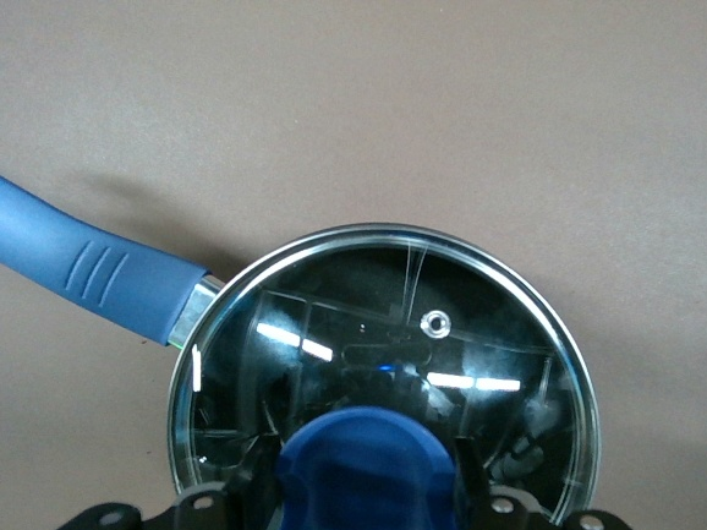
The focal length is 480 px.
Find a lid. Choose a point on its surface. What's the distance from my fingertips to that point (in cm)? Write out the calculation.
Where the fingertips would meet: at (365, 478), depth ≈ 16.4 cm
Lid: at (393, 317), depth ≈ 18.8 cm
Forward = object depth − fingertip depth = 18.8 − 16.4 = 2.4 cm
Right of the fingertips ≈ 1.0 cm
Down from the fingertips ≈ -5.5 cm
Total distance = √(forward² + right² + down²) = √(2.4² + 1.0² + (-5.5)²) = 6.1 cm
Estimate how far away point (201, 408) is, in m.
0.192
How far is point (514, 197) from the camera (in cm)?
25.8
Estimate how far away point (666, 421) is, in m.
0.263
